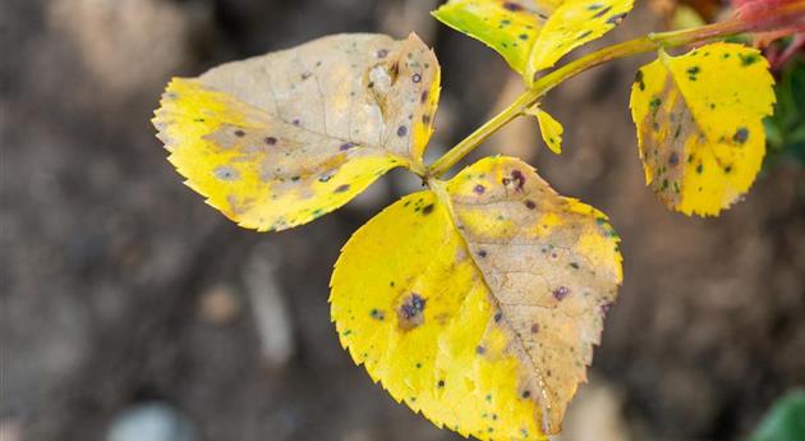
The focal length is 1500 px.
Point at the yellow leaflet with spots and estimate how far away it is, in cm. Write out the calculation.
Pixel: (302, 127)
Edges: (171, 162), (437, 88)
Size in pixels = √((437 - 171)² + (162 - 88)²) = 276 px
True size ≈ 3.9 cm
Distance = focal length · true size / size in pixels = 1500 · 3.9 / 276 = 21.2 cm
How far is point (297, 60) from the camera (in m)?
0.222
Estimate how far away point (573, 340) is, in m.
0.198
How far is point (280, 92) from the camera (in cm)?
21.9
